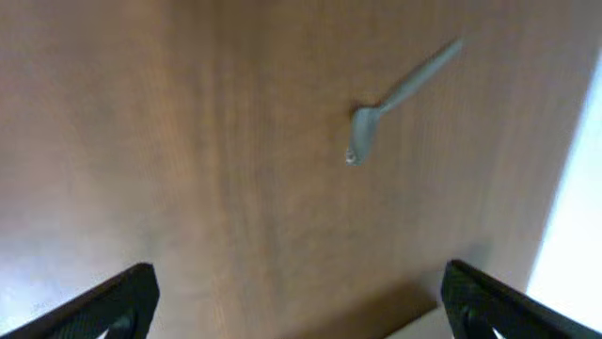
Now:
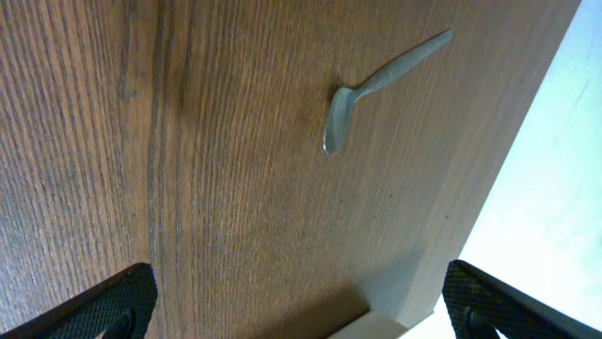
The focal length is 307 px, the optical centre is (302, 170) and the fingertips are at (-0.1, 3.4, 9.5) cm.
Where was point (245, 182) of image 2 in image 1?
[294, 196]
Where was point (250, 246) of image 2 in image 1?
[306, 247]
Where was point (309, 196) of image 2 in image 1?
[350, 201]
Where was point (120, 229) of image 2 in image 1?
[208, 240]
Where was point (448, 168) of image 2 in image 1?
[496, 161]
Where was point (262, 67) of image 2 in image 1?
[291, 107]
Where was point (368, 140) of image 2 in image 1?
[397, 146]
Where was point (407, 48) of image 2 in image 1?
[418, 63]
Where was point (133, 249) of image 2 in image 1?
[218, 253]
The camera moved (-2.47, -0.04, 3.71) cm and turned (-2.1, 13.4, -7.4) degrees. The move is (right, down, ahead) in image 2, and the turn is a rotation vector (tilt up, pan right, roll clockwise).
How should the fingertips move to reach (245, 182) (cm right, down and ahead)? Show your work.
Same point in image 1: (294, 196)
Lens distortion: small
Without the rotation = (294, 196) rotated by (2.1, -13.4, 7.4) degrees = (218, 179)
Parallax in x = 218 - 245 = -27 px
Pixels from centre = 218 - 302 = -84 px
Depth = (focal length * move right - pixels from centre * move ahead) / parallax = (307 * (-2.47) - (-84) * 3.71) / (-27) = (-758.29 - (-311.64)) / (-27) = -446.65 / (-27) = 16.5 cm
Right of the camera = (x - centre x) * depth / focal length = (245 - 302) * 16.5 / 307 = -3.1 cm
Down from the camera = (y - centre y) * depth / focal length = (182 - 170) * 16.5 / 307 = 0.6 cm
From the fingertips = (right, down, depth) - fingertips = (-3.1, 0.6, 16.5) - (-0.1, 3.4, 9.5) = (-3.0, -2.8, 7.0) cm
Would the fingertips close on that exact spot? no
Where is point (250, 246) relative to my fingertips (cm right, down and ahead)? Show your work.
Same point in image 1: (306, 247)
Lens distortion: small
Without the rotation = (306, 247) rotated by (2.1, -13.4, 7.4) degrees = (224, 232)
Parallax in x = 224 - 250 = -26 px
Pixels from centre = 224 - 302 = -78 px
Depth = (focal length * move right - pixels from centre * move ahead) / parallax = (307 * (-2.47) - (-78) * 3.71) / (-26) = (-758.29 - (-289.38)) / (-26) = -468.91 / (-26) = 18.0 cm
Right of the camera = (x - centre x) * depth / focal length = (250 - 302) * 18.0 / 307 = -3.0 cm
Down from the camera = (y - centre y) * depth / focal length = (246 - 170) * 18.0 / 307 = 4.5 cm
From the fingertips = (right, down, depth) - fingertips = (-3.0, 4.5, 18.0) - (-0.1, 3.4, 9.5) = (-2.9, 1.1, 8.5) cm
Would the fingertips close on that exact spot? no
